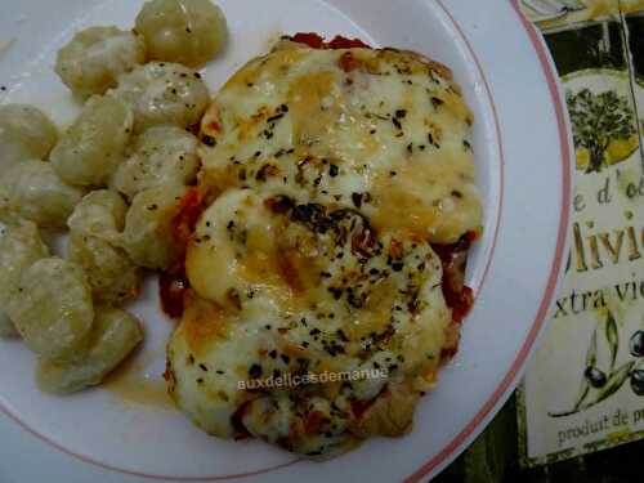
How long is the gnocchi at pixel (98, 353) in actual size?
4.0cm, roughly.
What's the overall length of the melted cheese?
I make the melted cheese about 12.5cm.
